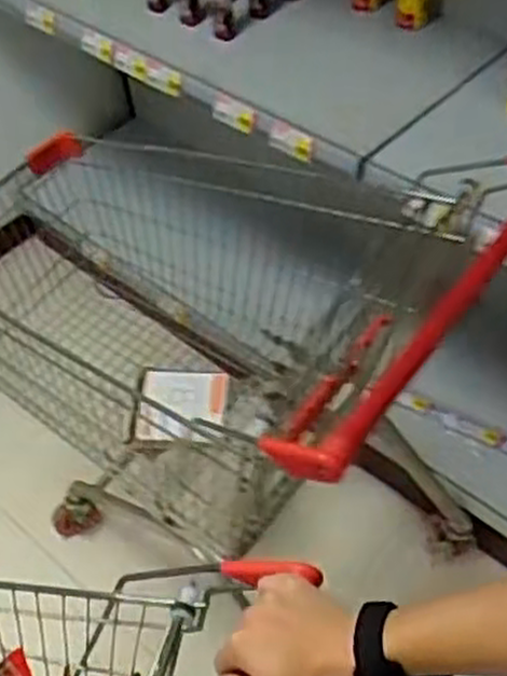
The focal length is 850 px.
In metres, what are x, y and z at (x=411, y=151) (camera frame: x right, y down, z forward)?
(0.242, -0.281, 1.351)

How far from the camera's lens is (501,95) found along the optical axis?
1346 mm

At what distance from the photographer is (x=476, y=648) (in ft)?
1.80

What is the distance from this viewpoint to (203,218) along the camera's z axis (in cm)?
141.0

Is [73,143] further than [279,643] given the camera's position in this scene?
Yes

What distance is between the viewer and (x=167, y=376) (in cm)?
144.1

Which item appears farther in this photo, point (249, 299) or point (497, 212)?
point (249, 299)

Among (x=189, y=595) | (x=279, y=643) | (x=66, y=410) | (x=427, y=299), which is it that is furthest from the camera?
(x=66, y=410)

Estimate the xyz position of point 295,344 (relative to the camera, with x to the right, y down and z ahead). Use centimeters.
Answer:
(7.2, 1.4, 150.2)

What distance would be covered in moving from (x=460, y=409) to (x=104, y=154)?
0.79m

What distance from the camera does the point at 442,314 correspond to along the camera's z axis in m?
0.86

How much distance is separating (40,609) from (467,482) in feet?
3.20

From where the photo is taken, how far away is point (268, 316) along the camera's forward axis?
58.62 inches

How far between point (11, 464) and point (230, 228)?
0.87 meters

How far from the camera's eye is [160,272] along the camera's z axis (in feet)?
5.38

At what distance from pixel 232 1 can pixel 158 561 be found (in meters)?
1.10

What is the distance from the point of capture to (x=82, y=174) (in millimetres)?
1481

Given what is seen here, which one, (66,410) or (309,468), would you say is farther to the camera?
(66,410)

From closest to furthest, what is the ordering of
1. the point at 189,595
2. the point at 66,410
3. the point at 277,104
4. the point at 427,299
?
1. the point at 189,595
2. the point at 427,299
3. the point at 66,410
4. the point at 277,104

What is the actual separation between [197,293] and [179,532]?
1.511 ft

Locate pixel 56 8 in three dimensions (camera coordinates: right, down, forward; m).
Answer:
(-0.380, -0.628, 1.734)

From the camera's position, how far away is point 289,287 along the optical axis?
144.8cm

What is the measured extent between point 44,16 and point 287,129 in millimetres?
687
